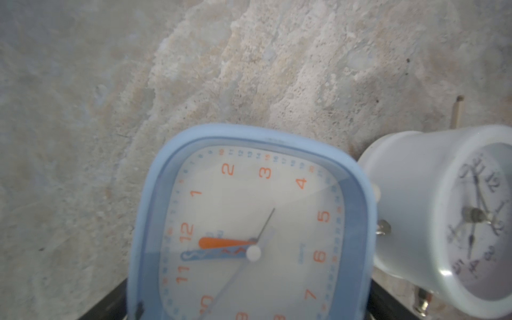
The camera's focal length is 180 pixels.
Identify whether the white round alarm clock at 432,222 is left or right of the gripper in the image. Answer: right
